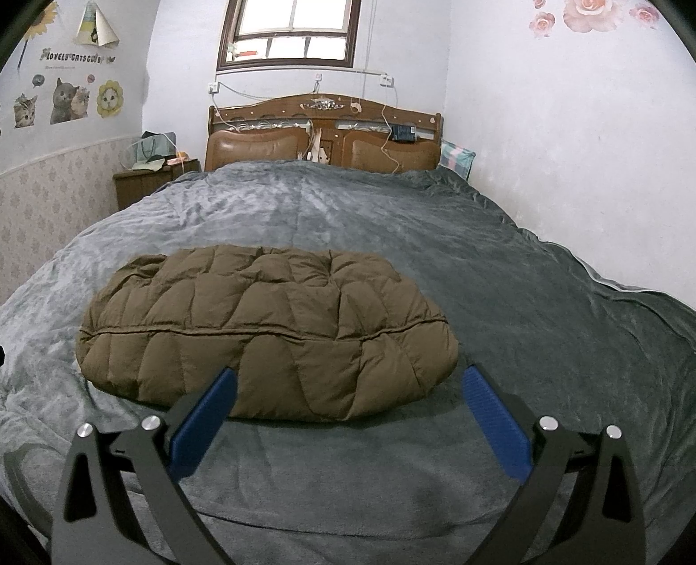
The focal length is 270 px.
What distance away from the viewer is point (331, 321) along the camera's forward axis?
0.29 metres

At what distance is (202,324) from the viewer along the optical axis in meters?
0.26

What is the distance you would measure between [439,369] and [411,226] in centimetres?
63.6

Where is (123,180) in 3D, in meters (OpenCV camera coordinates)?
(-1.767, -0.801, 1.505)

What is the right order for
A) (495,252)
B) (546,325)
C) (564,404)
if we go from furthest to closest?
(495,252), (546,325), (564,404)

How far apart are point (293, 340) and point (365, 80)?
2.19 m

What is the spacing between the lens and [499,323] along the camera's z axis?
452mm

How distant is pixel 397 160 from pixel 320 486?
2.00 meters

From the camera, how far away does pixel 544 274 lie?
635mm

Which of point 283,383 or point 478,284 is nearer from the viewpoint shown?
point 283,383

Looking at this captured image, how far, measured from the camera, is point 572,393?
11.71 inches

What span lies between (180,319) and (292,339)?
0.427ft

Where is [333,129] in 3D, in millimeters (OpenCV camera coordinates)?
(-113, -1151, 1838)

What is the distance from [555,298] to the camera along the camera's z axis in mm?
540

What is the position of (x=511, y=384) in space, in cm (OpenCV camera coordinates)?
(23.4, 14.5, 32.5)

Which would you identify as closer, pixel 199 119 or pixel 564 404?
pixel 564 404

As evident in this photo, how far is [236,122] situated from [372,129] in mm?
1078

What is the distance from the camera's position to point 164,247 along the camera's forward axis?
0.57 m

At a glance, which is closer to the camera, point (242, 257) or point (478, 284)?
point (242, 257)

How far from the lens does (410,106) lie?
1823mm

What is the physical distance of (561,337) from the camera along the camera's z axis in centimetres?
41.7

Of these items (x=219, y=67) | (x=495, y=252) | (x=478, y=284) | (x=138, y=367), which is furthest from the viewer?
(x=219, y=67)

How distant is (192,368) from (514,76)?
172.0 centimetres
